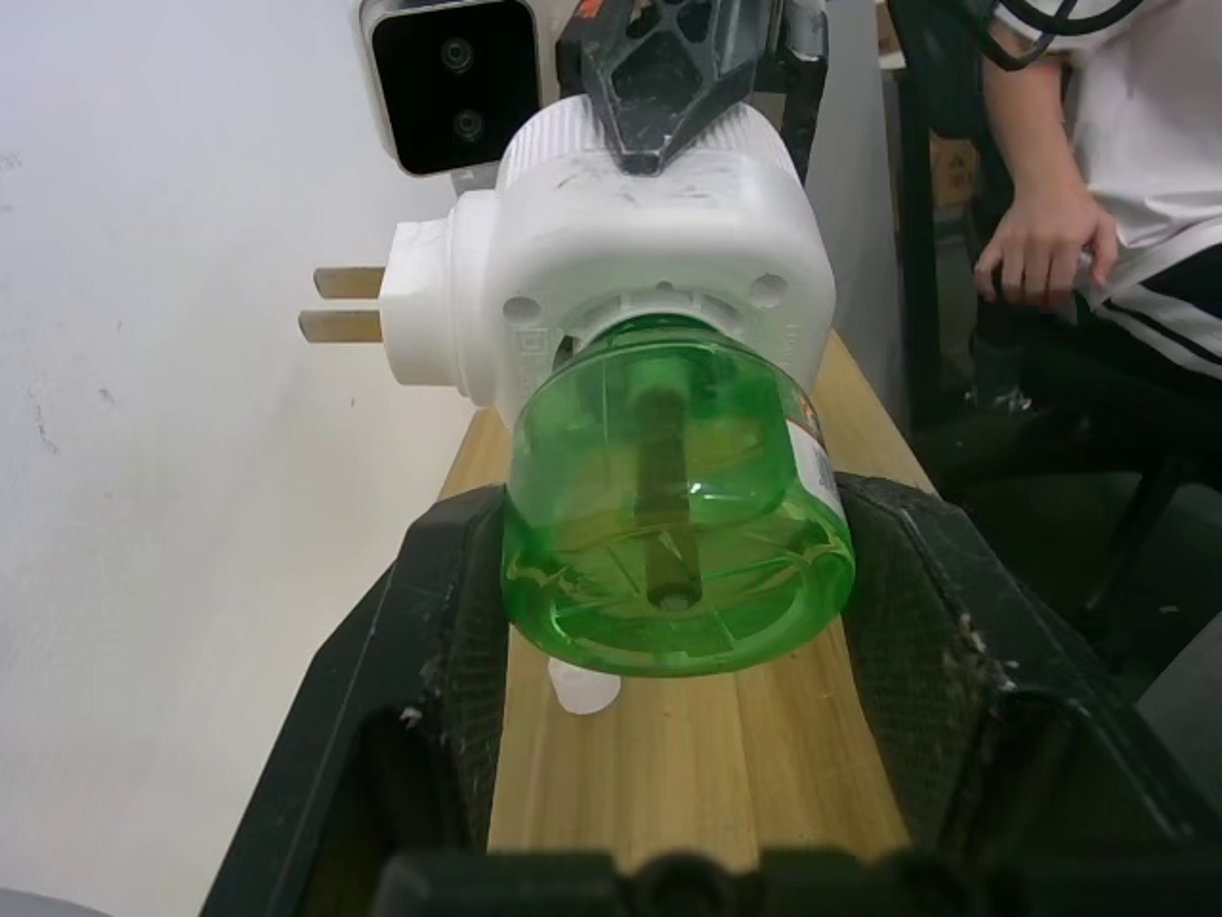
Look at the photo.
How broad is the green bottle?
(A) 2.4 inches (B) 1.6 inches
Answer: (B)
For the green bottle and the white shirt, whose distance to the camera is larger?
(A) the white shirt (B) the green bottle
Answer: (A)
